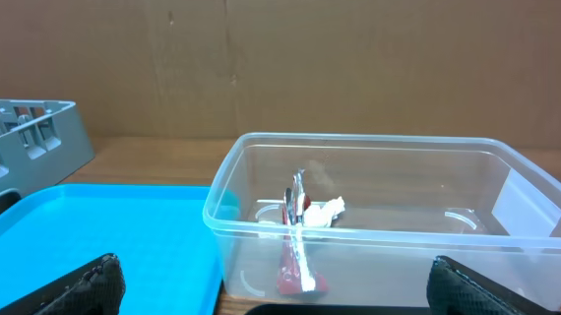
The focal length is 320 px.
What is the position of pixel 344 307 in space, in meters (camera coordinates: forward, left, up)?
(0.243, -0.049, -0.114)

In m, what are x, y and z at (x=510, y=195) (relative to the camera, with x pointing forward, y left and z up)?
(0.350, -0.250, -0.041)

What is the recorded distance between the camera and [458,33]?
0.519 m

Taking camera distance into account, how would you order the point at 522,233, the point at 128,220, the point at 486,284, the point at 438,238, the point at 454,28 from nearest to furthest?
1. the point at 486,284
2. the point at 438,238
3. the point at 522,233
4. the point at 128,220
5. the point at 454,28

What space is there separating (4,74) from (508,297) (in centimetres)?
85.4

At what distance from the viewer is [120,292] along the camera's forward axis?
0.309 ft

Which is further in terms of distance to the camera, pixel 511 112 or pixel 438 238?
pixel 511 112

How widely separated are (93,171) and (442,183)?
21.06 inches

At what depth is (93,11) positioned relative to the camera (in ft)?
1.819

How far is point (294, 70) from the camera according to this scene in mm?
571

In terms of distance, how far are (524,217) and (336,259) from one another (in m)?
0.216

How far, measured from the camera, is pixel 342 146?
39.8cm

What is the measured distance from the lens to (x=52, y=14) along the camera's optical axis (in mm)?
564

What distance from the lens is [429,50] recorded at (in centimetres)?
53.5

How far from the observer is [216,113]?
0.625 meters

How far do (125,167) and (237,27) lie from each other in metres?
0.309

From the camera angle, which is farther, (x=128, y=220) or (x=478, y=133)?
(x=478, y=133)

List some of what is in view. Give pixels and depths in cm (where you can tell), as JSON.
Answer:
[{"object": "tub", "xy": [385, 224]}, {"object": "teal tray", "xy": [79, 236], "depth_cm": 37.9}, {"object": "wrapper", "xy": [297, 245], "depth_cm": 25.2}]
